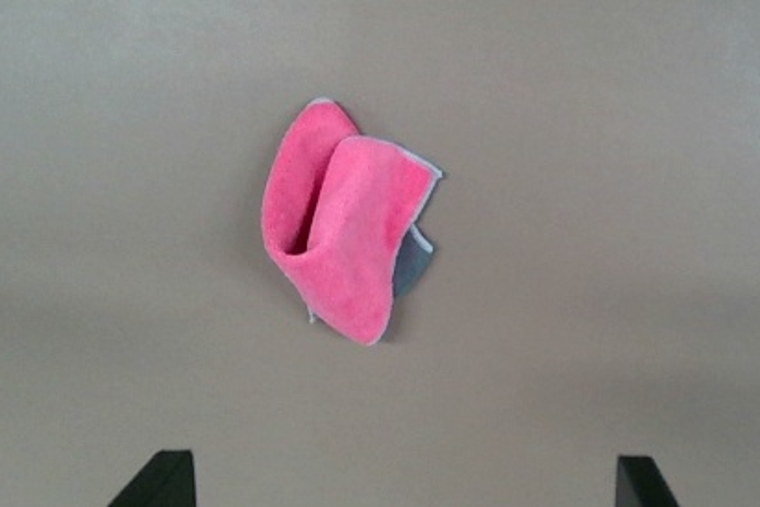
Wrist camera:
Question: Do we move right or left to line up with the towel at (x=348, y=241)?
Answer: Going by the photo, left.

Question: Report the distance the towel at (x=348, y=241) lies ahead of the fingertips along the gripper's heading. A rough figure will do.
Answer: About 36 cm.

